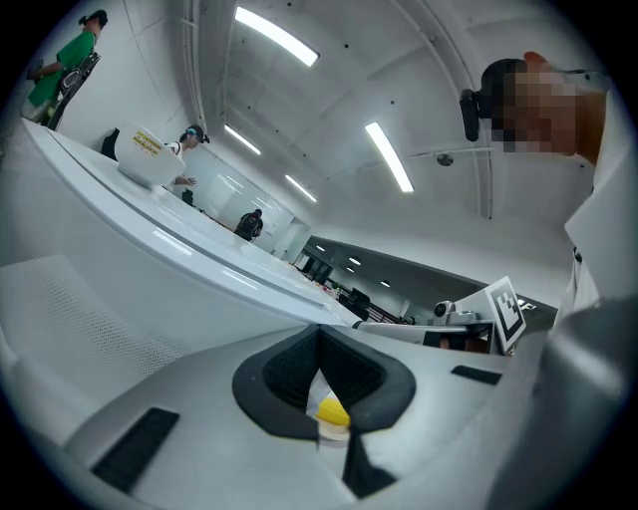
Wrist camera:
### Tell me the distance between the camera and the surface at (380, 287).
approximately 557 centimetres

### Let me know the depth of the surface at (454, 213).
approximately 244 centimetres

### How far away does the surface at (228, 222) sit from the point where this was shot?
approximately 445 centimetres

